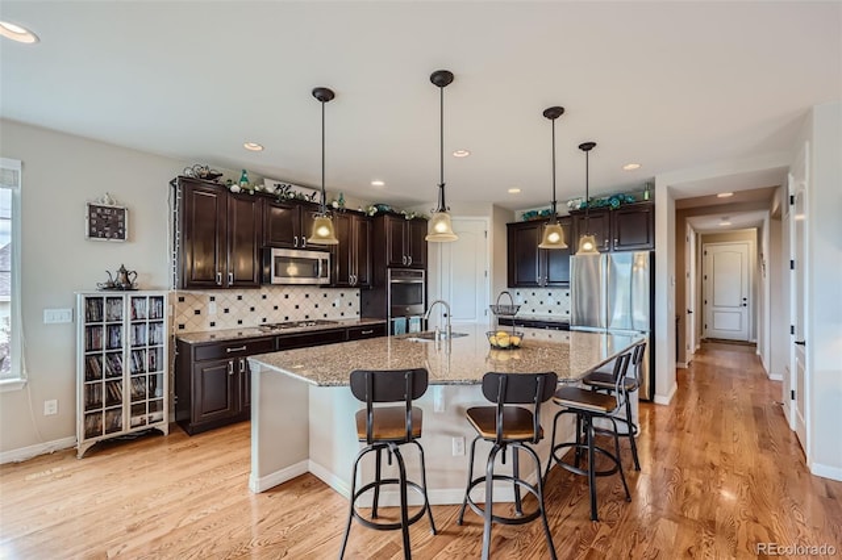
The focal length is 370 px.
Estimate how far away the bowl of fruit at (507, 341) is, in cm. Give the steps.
Edge pixels: (488, 338), (522, 340)
Actual size ≈ 24.9 cm
Size in pixels = √((522 − 488)² + (340 − 338)²) = 34 px
Distance from the camera = focal length × actual size / size in pixels = 370 × 24.9 / 34 = 271.0 cm
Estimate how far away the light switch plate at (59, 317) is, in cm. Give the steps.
Edge pixels: (43, 316), (72, 316)
Actual size ≈ 24.1 cm
Size in pixels = 72 − 43 = 29 px
Distance from the camera = focal length × actual size / size in pixels = 370 × 24.1 / 29 = 307.5 cm
